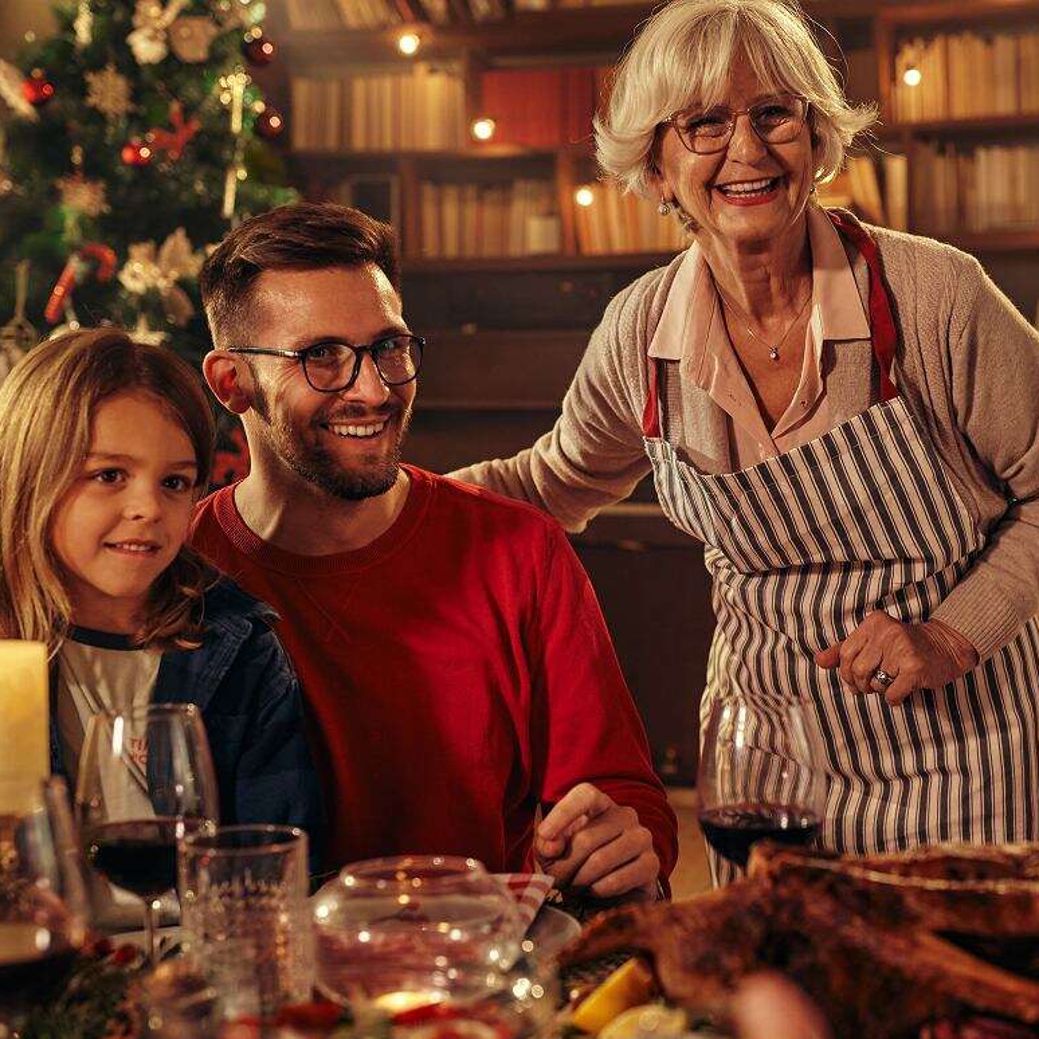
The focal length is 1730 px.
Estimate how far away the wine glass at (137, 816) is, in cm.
126.8
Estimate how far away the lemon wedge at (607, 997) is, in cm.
116.6
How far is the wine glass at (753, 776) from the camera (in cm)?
132.0
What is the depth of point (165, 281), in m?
4.684
